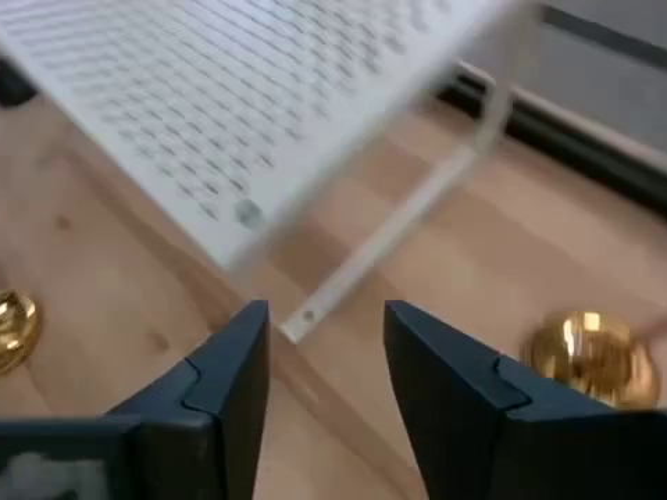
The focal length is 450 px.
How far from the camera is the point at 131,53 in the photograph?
0.22m

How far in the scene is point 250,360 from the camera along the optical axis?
3.04 inches

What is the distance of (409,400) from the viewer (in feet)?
0.30

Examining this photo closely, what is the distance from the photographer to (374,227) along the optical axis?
314mm

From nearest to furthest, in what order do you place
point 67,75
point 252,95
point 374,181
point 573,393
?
point 573,393 < point 252,95 < point 67,75 < point 374,181

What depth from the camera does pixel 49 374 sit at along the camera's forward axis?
0.29 m

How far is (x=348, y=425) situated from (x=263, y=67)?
197mm

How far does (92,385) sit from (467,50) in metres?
0.29

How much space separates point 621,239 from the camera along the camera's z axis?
0.29 metres

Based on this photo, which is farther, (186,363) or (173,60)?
(173,60)

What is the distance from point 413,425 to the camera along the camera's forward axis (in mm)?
91

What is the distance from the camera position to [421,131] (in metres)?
0.34

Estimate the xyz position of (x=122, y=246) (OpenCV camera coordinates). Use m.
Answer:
(-0.160, -0.003, 0.332)

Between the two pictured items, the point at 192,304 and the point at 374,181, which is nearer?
the point at 192,304

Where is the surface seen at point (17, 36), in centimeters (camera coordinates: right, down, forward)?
(-18.0, -12.1, 24.1)

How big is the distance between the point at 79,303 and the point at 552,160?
0.35 metres

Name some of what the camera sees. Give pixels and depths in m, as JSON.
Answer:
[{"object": "gold holder", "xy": [592, 353], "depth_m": 0.255}]

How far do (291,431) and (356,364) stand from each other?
0.06 m
